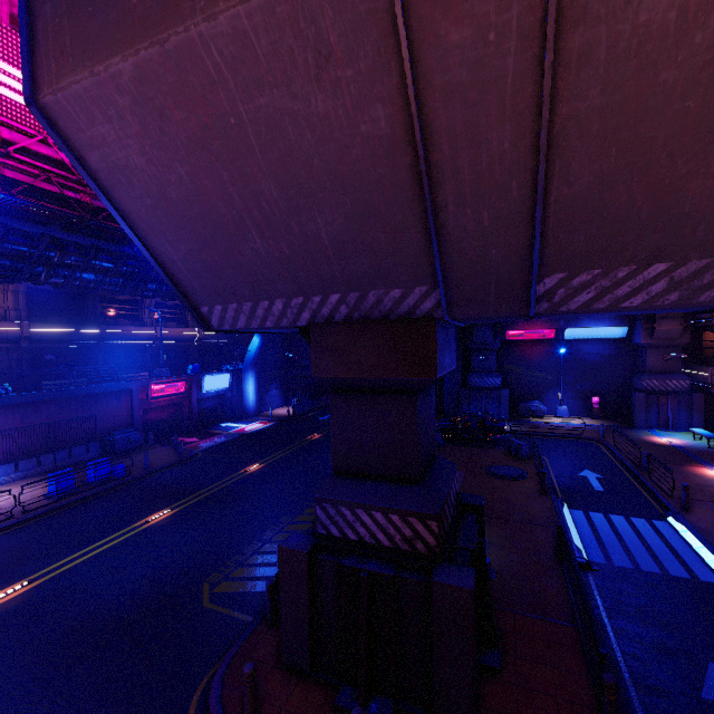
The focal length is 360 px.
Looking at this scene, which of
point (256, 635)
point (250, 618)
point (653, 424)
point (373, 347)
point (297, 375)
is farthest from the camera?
point (297, 375)

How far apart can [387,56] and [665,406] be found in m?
32.4

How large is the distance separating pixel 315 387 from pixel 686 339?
3274cm

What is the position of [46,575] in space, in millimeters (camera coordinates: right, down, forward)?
(-9975, 7002, 11461)

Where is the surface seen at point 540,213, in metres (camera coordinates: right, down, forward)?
(2.48, -1.93, 4.82)

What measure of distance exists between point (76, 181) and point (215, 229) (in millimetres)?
28753

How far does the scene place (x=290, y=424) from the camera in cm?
3234

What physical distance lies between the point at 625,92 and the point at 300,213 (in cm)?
429

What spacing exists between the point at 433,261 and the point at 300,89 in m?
2.99

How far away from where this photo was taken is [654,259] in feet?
16.3

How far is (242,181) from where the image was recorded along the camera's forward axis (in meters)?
5.63

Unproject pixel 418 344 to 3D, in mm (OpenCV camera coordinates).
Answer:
(1186, -246, 6840)

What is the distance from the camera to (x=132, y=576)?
445 inches

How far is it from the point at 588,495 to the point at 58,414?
2942cm

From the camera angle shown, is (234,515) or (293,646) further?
(234,515)

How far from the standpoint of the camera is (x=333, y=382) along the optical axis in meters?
7.72

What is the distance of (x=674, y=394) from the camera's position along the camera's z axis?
26281 mm

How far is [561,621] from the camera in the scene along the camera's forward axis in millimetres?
8797

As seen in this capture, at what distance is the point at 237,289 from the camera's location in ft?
24.6

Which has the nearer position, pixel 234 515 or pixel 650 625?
pixel 650 625

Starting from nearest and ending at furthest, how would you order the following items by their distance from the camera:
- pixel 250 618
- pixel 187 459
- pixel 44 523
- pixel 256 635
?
pixel 256 635
pixel 250 618
pixel 44 523
pixel 187 459

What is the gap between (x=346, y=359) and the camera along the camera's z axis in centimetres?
743

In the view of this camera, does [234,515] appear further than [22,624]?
Yes
